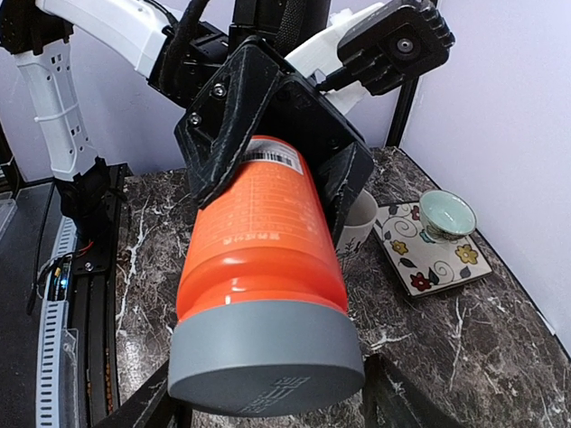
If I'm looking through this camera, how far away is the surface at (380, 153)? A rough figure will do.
77 cm
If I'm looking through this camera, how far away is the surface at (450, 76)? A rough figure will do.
61 cm
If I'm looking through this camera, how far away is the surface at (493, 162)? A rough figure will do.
55 cm
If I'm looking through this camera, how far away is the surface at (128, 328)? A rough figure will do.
37 cm
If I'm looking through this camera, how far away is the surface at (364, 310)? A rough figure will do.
44 cm
